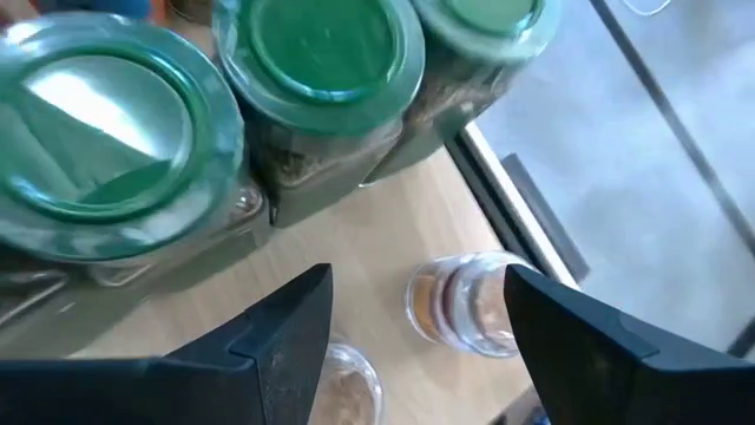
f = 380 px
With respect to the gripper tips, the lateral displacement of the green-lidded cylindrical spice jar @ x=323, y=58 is 2.4 cm to the left.
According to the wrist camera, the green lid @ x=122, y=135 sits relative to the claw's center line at 4.5 cm up.
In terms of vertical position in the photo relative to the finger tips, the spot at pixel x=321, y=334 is further down.
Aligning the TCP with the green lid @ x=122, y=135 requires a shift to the left.
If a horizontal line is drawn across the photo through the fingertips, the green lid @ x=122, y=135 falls above it.
